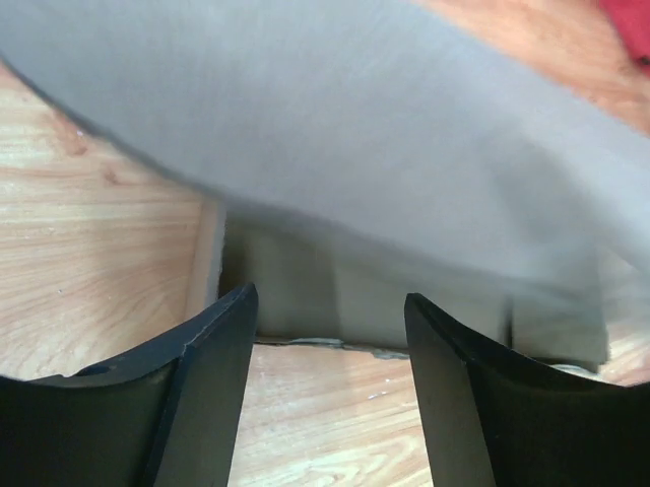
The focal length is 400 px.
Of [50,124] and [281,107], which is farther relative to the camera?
[281,107]

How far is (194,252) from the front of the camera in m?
0.213

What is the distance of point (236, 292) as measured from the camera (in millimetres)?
137

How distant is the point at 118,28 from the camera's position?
21.7cm

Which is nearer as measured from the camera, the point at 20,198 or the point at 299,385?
the point at 20,198

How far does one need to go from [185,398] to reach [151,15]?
23.6 centimetres

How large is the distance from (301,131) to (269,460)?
0.194m

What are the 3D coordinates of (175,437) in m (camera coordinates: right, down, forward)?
(-0.029, 0.035, 0.072)

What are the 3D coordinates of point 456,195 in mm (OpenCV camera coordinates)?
(95, -39, 299)

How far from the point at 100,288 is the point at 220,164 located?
9.2 centimetres

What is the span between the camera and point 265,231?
0.232 metres

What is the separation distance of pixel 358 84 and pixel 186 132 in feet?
0.425

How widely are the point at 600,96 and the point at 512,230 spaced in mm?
287

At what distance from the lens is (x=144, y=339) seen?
0.635ft

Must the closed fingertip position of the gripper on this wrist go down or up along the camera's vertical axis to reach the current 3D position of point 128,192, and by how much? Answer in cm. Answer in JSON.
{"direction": "up", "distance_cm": 4.7}

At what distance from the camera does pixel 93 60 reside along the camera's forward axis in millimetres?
209

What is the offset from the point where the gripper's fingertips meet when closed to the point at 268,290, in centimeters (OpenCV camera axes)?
(-3.5, 0.6, 7.6)

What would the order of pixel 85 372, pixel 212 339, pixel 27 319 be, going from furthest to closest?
pixel 27 319
pixel 212 339
pixel 85 372

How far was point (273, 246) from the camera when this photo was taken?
23.2cm

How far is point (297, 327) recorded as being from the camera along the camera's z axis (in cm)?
22.8

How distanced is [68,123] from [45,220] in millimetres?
52

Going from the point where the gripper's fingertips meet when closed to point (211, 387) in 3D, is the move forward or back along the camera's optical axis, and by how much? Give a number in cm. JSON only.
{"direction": "back", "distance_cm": 5.6}

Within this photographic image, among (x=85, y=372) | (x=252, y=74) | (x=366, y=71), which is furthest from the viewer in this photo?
(x=366, y=71)

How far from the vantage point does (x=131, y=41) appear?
22.0 centimetres

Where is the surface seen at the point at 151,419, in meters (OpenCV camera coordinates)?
(-0.029, 0.028, 0.063)

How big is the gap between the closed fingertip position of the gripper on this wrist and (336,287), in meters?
0.095
